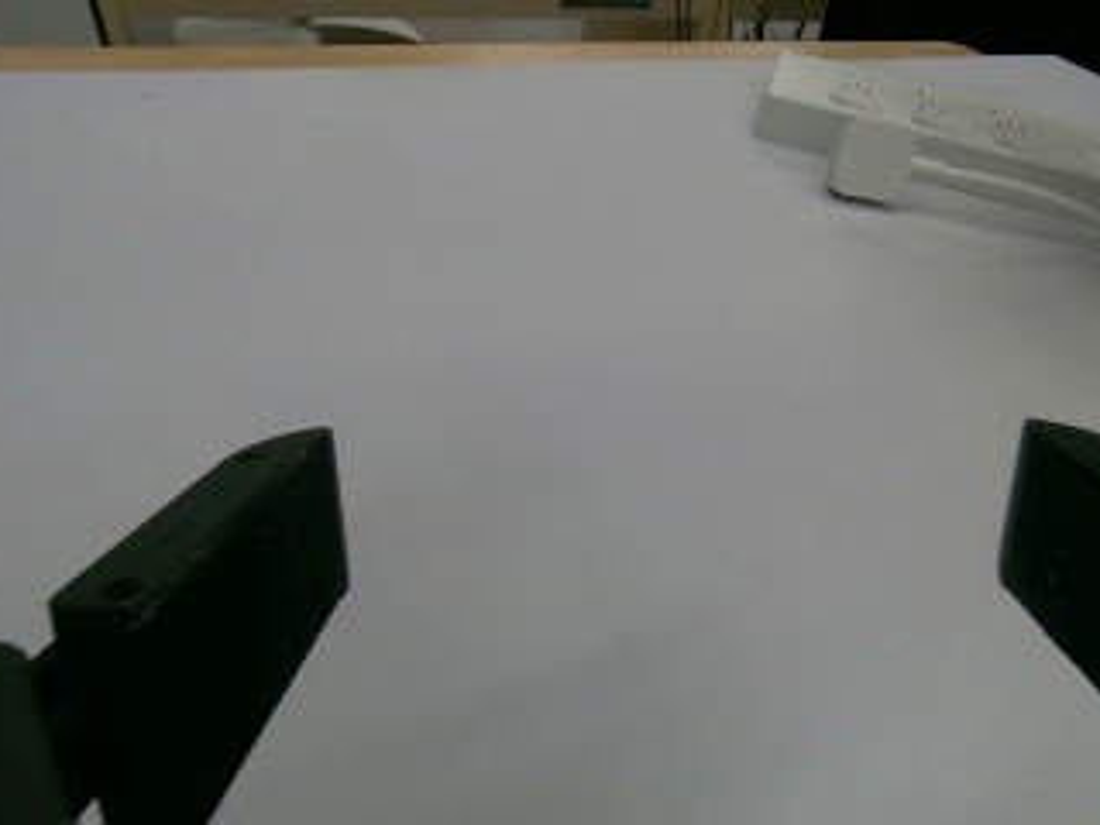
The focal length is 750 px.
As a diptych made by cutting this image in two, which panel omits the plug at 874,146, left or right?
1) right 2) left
2
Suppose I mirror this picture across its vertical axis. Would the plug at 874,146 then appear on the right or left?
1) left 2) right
1
